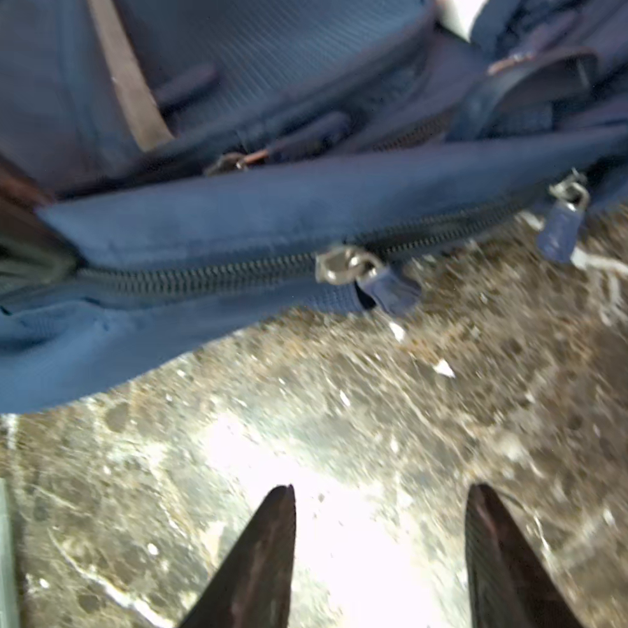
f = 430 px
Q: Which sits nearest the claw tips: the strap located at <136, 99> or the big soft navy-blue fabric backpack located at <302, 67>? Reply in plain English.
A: That's the big soft navy-blue fabric backpack.
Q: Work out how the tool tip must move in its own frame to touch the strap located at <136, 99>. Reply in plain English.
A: Shift 11.4 cm to the left, 6.1 cm up and 14.8 cm forward.
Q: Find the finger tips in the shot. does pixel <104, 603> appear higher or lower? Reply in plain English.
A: Pixel <104, 603> is lower in the shot.
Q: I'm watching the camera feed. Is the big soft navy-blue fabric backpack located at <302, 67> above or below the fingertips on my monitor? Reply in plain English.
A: In the shot, the big soft navy-blue fabric backpack located at <302, 67> is above the fingertips.
